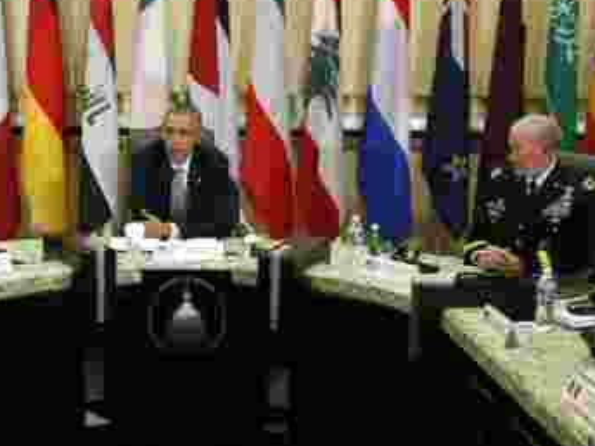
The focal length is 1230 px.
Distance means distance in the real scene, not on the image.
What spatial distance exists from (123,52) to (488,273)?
2.78 metres

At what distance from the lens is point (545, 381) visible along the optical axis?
315 cm

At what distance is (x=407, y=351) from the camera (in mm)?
4375

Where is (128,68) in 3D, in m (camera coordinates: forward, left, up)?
(6.28, 0.86, 0.79)

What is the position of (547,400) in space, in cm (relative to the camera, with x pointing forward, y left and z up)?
(299, -60, -43)

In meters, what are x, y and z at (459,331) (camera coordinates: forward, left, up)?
(3.79, -0.49, -0.33)

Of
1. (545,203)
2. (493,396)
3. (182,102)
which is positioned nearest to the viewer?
(493,396)

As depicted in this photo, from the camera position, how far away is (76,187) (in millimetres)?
6258

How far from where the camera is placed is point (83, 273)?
15.0ft

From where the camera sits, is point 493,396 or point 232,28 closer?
point 493,396

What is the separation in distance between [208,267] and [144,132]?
1.09 m

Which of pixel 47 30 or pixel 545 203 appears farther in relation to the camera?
pixel 47 30

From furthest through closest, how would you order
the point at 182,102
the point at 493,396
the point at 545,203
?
the point at 182,102 → the point at 545,203 → the point at 493,396

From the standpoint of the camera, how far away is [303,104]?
6242 millimetres

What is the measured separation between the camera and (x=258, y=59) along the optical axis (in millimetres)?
6059

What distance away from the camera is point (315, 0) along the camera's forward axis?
19.9 ft

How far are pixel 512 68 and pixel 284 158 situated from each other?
1.19 meters

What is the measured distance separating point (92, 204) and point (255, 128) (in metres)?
0.88

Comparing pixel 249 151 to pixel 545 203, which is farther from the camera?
pixel 249 151

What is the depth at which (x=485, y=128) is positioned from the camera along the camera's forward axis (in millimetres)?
6134

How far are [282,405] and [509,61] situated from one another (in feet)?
7.28

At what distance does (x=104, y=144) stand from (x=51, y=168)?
304 mm

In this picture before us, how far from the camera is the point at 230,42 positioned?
6.13m
